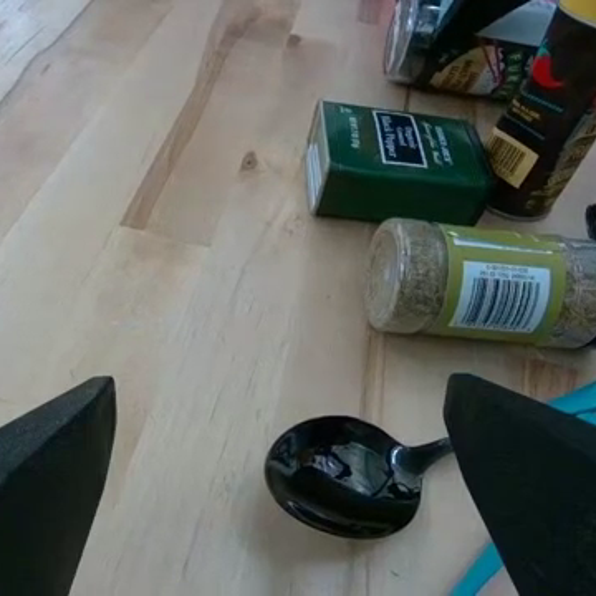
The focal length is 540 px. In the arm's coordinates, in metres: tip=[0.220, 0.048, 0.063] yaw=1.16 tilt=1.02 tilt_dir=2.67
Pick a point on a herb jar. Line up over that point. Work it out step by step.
Herb jar: at (494, 287)
Spot straight below the gripper: (242, 516)
Error right in the image ≈ 0.089 m
Error up in the image ≈ 0.071 m
Image right, in the arm's axes = (cos(yaw), sin(yaw)) = (cos(1.16), sin(1.16)) = (0.399, 0.917)
Image up, in the arm's axes = (-sin(yaw), cos(yaw)) = (-0.917, 0.399)
Move = error right × image right + error up × image up = 0.089 × (0.399, 0.917) + 0.071 × (-0.917, 0.399) = (-0.030, 0.110) m
Goal = tip + move = (0.220, 0.048) + (-0.030, 0.110) = (0.190, 0.158) m
Length of the move = √((-0.030)² + 0.110²) = 0.114 m
Already lined up (within 0.02 m)? 0.114 ≥ 0.02, so no
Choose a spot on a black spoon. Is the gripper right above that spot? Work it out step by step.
Black spoon: at (336, 477)
Spot straight below the gripper: (242, 516)
Error right in the image ≈ 0.025 m
Error up in the image ≈ 0.004 m
Image right, in the arm's axes = (cos(yaw), sin(yaw)) = (cos(1.16), sin(1.16)) = (0.399, 0.917)
Image up, in the arm's axes = (-sin(yaw), cos(yaw)) = (-0.917, 0.399)
Move = error right × image right + error up × image up = 0.025 × (0.399, 0.917) + 0.004 × (-0.917, 0.399) = (0.006, 0.025) m
Goal = tip + move = (0.220, 0.048) + (0.006, 0.025) = (0.226, 0.073) m
Length of the move = √(0.006² + 0.025²) = 0.026 m
Lined up (within 0.02 m)? 0.026 ≥ 0.02, so no
